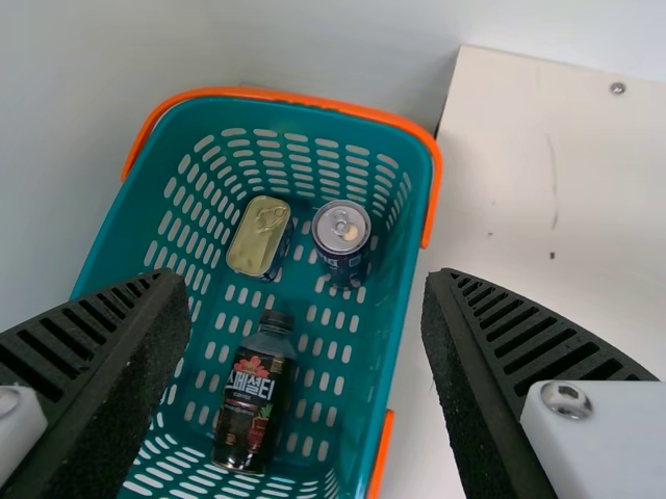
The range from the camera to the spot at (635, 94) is 42.1 centimeters.
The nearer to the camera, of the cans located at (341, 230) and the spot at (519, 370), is the spot at (519, 370).
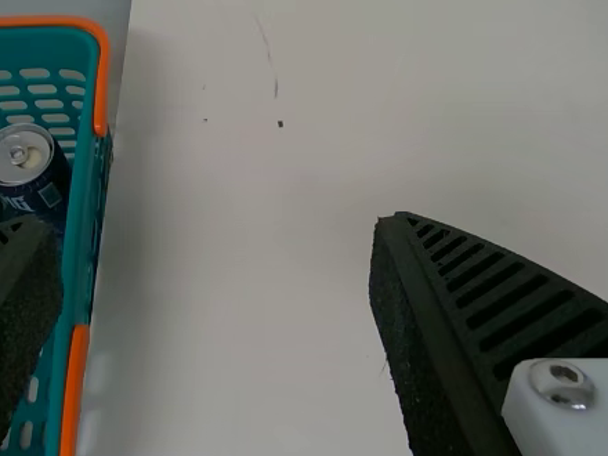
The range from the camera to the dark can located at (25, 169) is 36.9 centimeters.
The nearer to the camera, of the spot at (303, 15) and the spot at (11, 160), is the spot at (11, 160).
